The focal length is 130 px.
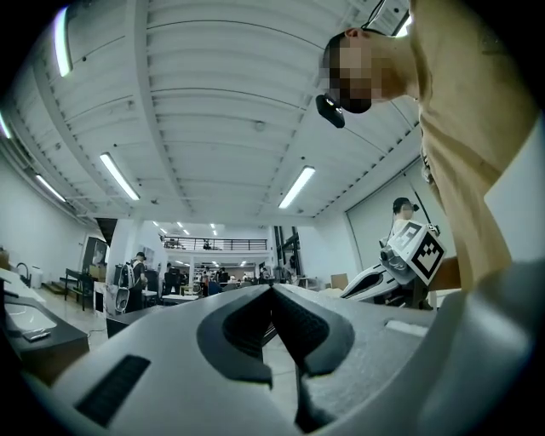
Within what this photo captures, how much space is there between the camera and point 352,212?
309.3cm

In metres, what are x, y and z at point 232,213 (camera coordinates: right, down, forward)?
(-1.084, -0.199, 3.524)

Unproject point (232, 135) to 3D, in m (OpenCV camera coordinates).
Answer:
(-0.528, -1.164, 1.537)

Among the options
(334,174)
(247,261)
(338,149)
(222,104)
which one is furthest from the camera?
(247,261)

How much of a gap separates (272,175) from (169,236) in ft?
14.980

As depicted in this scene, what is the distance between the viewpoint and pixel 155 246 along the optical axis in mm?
3901

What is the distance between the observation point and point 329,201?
3.447 metres

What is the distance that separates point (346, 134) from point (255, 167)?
5.133 ft

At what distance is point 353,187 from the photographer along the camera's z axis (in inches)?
110.32

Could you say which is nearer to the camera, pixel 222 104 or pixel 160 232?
pixel 222 104

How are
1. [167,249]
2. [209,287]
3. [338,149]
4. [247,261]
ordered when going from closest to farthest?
[338,149]
[209,287]
[167,249]
[247,261]

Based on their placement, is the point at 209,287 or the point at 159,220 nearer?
the point at 159,220

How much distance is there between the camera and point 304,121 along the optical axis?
1366 mm

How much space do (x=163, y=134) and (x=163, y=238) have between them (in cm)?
440.6

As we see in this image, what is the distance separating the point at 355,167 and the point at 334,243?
220.7 cm

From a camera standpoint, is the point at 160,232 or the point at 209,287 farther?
the point at 160,232

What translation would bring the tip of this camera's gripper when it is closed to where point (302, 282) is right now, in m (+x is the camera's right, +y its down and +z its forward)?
(1.082, 2.106, 4.034)

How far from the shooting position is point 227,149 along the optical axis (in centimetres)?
172.3

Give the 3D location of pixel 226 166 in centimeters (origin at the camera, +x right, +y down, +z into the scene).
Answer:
(-75.7, -92.1, 202.9)

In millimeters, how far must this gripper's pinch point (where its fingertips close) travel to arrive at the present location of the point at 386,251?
212

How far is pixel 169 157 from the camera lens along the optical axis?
1.619m

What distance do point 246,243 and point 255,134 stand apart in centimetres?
419.6

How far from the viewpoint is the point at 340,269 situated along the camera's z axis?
3.274m

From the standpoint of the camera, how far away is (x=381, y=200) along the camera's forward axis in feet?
7.725

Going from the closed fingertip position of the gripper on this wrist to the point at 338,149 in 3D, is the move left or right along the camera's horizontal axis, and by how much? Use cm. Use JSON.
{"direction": "right", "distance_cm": 112.1}

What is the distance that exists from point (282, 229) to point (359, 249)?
10.742 ft

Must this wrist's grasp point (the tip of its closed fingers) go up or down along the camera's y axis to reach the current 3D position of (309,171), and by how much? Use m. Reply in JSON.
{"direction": "up", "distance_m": 0.793}
